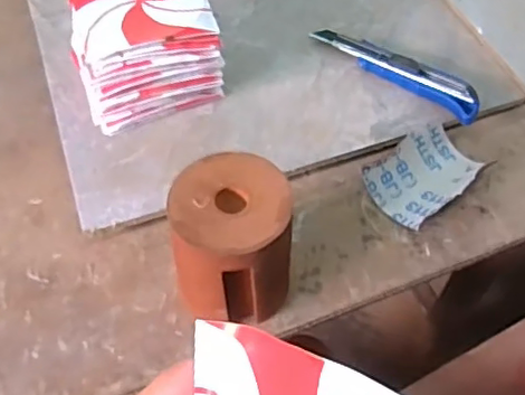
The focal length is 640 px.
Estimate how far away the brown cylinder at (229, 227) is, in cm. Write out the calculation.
Endpoints: (229, 152), (229, 321)
True size ≈ 11.3 cm
Size in pixels = 321 - 152 = 169 px
Depth = focal length * true size / size in pixels = 640 * 11.3 / 169 = 42.8 cm
